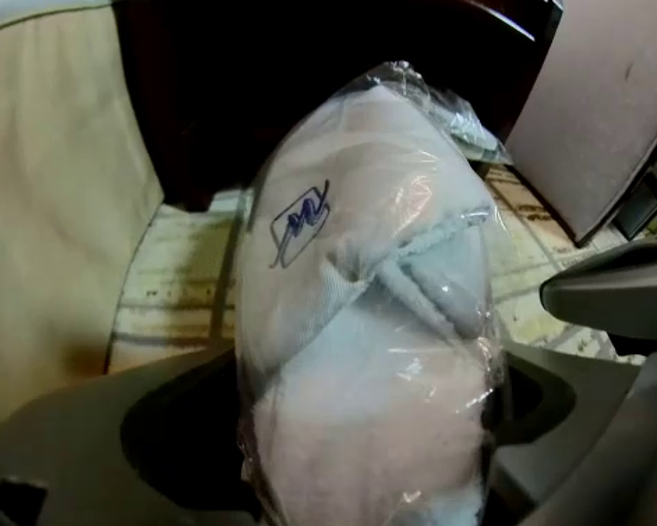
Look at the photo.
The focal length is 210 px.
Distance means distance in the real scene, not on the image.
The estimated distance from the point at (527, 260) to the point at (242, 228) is 50 centimetres.
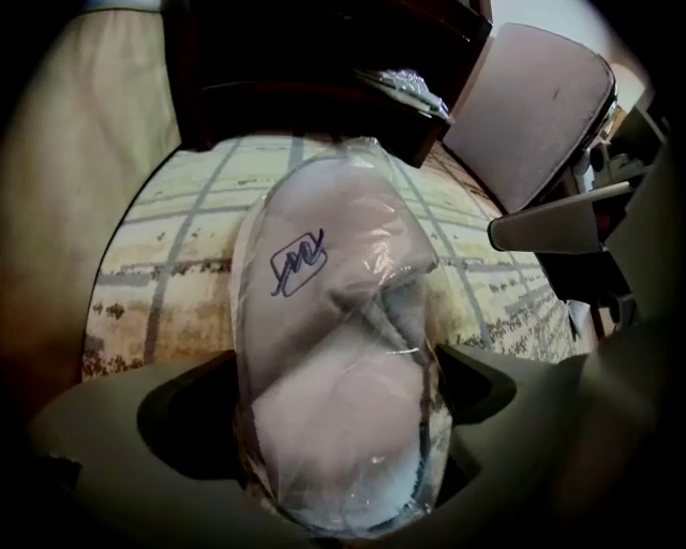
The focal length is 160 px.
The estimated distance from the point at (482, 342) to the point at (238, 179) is 39 centimetres.
